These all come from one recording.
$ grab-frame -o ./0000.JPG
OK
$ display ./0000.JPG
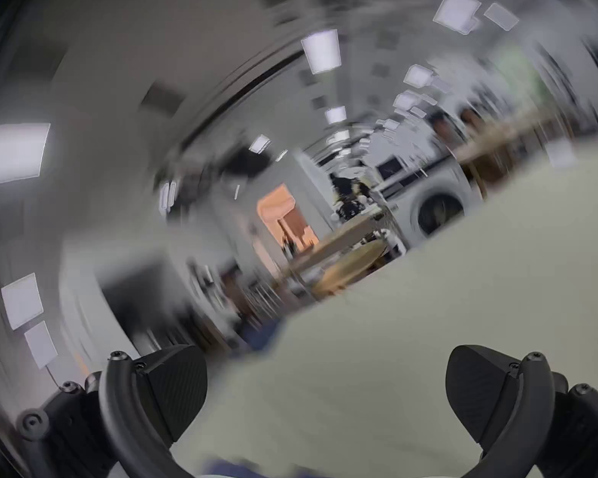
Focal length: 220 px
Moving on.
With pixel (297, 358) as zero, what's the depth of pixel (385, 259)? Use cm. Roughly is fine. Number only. 75
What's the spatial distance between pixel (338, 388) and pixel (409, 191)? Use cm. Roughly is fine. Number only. 119
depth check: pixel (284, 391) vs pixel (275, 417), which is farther pixel (284, 391)
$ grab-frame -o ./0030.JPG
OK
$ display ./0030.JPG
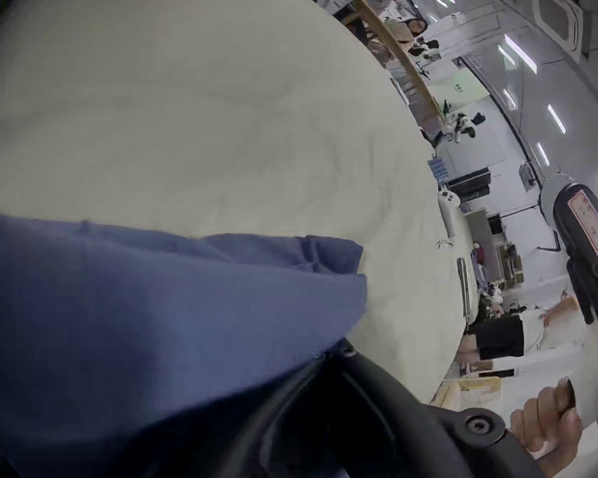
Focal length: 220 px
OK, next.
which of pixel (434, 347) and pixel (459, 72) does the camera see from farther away pixel (459, 72)
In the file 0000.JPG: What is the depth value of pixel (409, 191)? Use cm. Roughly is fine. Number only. 121
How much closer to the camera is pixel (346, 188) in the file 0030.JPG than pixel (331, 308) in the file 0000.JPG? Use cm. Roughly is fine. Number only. 76
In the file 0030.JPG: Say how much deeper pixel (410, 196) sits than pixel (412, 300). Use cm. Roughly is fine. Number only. 9
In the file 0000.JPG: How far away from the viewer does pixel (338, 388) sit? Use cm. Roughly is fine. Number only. 42
